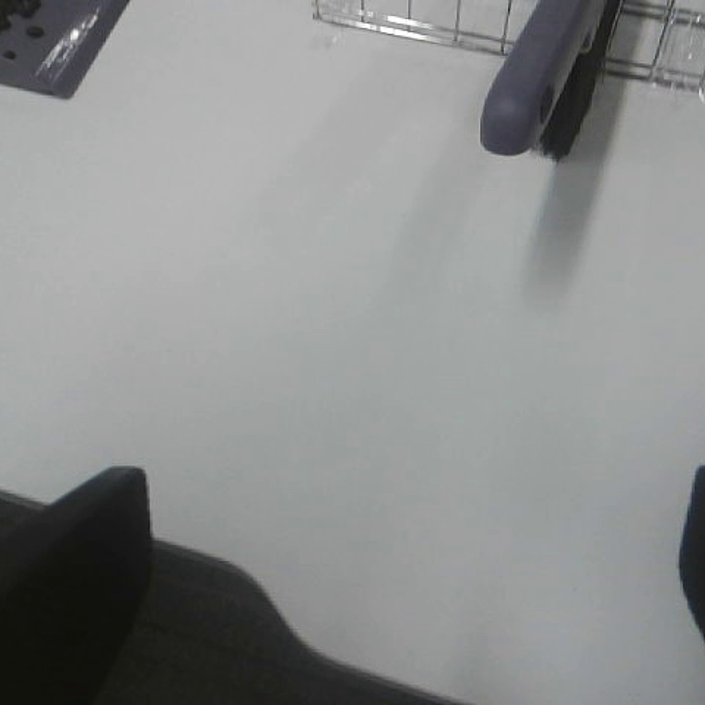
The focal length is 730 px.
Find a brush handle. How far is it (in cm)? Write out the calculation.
Position in the image: (526, 88)
Edges: (509, 56), (563, 84)
Size in pixels = sqrt((563 - 509)**2 + (84 - 56)**2) = 61 px
Physical size ~ 3.1 cm
Distance = focal length * physical size / size in pixels = 730 * 3.1 / 61 = 37.1 cm
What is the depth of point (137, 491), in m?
0.114
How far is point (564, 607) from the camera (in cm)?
33.7
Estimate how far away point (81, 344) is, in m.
0.407
